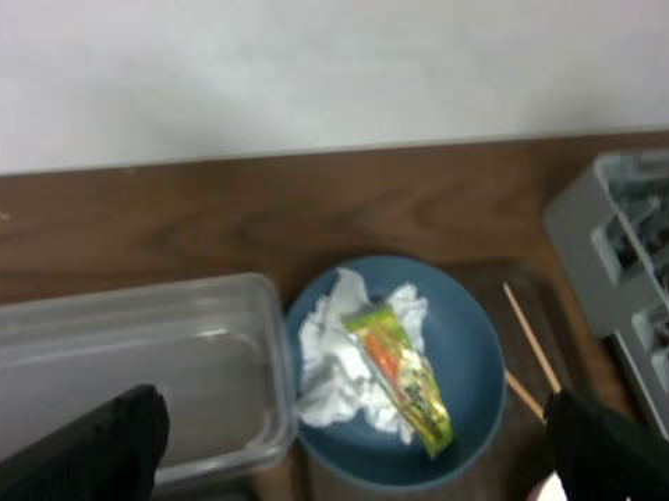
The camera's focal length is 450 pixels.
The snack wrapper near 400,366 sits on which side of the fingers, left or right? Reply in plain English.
Compared with the jaws, the snack wrapper near 400,366 is off to the right.

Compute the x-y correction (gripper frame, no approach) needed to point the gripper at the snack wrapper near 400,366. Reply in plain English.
The sideways and vertical offset from the gripper's axis to the snack wrapper near 400,366 is 40 millimeters to the right and 202 millimeters down.

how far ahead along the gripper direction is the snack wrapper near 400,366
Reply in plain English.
The approach-axis offset between the TCP and the snack wrapper near 400,366 is 252 millimeters.

